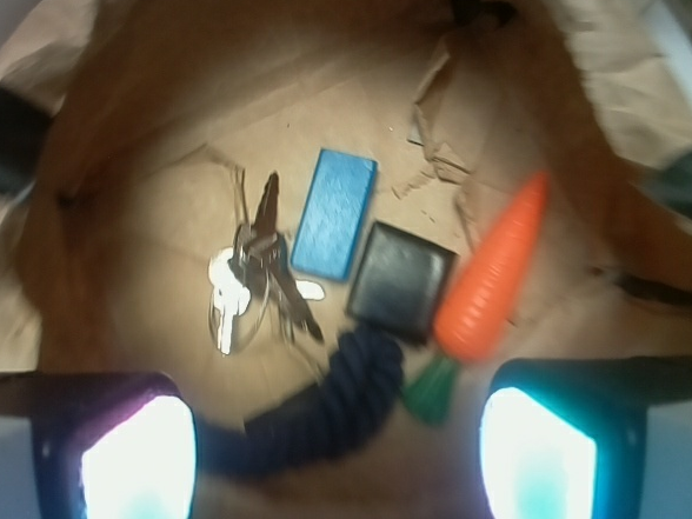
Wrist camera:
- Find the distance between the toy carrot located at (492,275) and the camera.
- 17.4 centimetres
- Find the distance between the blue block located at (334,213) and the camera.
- 18.5 centimetres
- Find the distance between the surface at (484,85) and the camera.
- 19.7 centimetres
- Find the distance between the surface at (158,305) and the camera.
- 19.1 centimetres
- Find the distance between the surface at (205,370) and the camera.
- 18.8 centimetres
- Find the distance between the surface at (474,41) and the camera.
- 19.7 centimetres
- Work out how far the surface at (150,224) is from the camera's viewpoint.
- 19.4 centimetres
